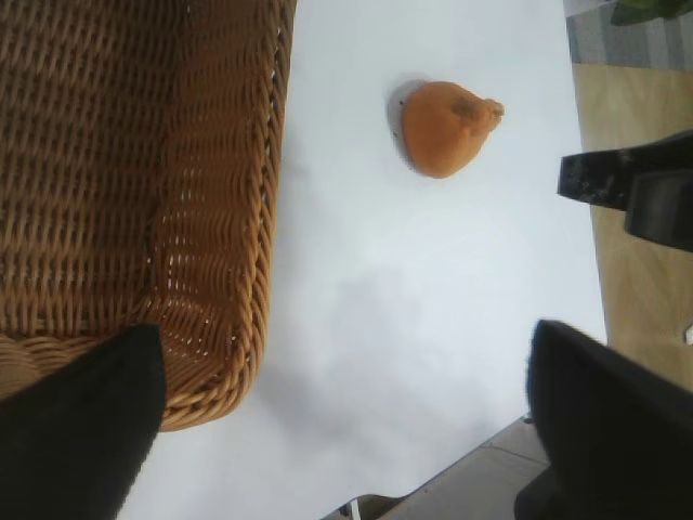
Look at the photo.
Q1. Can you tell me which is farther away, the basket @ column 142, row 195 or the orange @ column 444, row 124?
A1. The orange.

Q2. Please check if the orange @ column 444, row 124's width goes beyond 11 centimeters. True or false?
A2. False.

